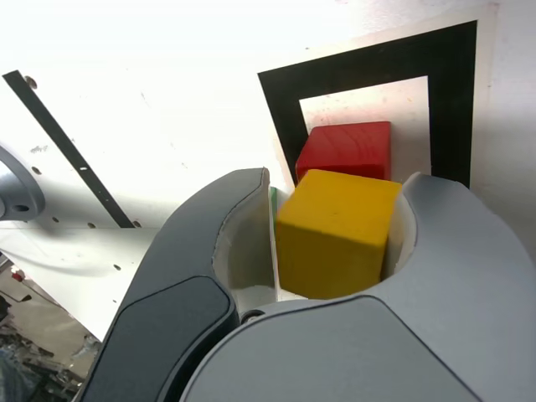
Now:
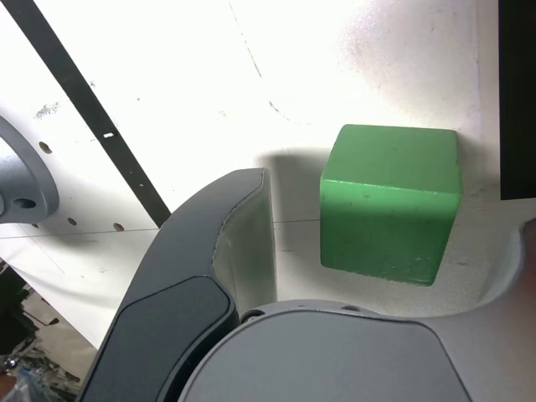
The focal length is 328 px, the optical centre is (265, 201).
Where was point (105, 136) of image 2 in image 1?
[81, 168]
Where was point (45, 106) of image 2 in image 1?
[38, 146]
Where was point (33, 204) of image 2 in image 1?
[27, 208]
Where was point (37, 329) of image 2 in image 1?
[9, 306]
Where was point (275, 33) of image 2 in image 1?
[179, 131]
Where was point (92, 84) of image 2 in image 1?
[73, 140]
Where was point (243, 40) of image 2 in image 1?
[162, 131]
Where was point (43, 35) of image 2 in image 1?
[39, 109]
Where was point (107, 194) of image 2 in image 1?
[82, 204]
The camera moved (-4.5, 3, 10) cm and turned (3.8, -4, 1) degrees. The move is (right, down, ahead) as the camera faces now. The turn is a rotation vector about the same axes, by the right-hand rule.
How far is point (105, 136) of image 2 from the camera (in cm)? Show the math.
In image 1: (81, 168)
Lens distortion: small
Without the rotation = (81, 168) rotated by (-3.8, 4, -1) degrees = (110, 194)
Disparity in y = 194 - 136 = 58 px
Pixels from centre = 194 - 201 = -7 px
Depth = (focal length · move down - pixels from centre · move ahead) / disparity = (328 · 3 - (-7) · 10) / 58 = (984 - (-70)) / 58 = 1054 / 58 = 18.2 cm
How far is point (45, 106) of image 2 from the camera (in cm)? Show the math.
In image 1: (38, 146)
Lens distortion: small
Without the rotation = (38, 146) rotated by (-3.8, 4, -1) degrees = (71, 174)
Disparity in y = 174 - 106 = 68 px
Pixels from centre = 174 - 201 = -27 px
Depth = (focal length · move down - pixels from centre · move ahead) / disparity = (328 · 3 - (-27) · 10) / 68 = (984 - (-270)) / 68 = 1254 / 68 = 18.4 cm
